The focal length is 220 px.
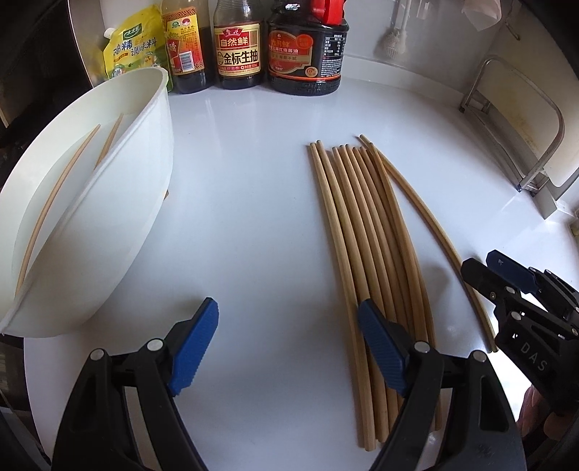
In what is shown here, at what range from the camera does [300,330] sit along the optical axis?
119mm

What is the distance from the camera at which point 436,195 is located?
172 mm

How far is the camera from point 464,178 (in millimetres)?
189

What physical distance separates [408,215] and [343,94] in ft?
0.660

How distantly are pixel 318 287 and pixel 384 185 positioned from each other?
0.097 m

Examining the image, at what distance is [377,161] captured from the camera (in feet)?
0.567

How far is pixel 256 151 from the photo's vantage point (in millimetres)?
184

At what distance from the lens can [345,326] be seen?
121mm

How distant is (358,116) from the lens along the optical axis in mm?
222

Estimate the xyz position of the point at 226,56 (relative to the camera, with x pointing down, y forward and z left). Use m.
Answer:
(-0.233, 0.197, 0.079)

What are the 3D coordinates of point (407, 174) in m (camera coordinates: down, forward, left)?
(-0.063, 0.181, -0.112)

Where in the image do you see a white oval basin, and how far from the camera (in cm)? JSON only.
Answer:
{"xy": [119, 225], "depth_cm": 9.4}

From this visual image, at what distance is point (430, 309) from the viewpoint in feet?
0.395

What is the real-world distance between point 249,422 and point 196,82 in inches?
14.65

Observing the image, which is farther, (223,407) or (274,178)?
(274,178)

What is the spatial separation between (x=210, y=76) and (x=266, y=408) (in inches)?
14.72

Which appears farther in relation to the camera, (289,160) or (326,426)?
(289,160)

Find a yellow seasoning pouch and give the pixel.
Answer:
(130,47)

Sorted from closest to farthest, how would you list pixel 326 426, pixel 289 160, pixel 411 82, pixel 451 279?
1. pixel 326 426
2. pixel 451 279
3. pixel 289 160
4. pixel 411 82
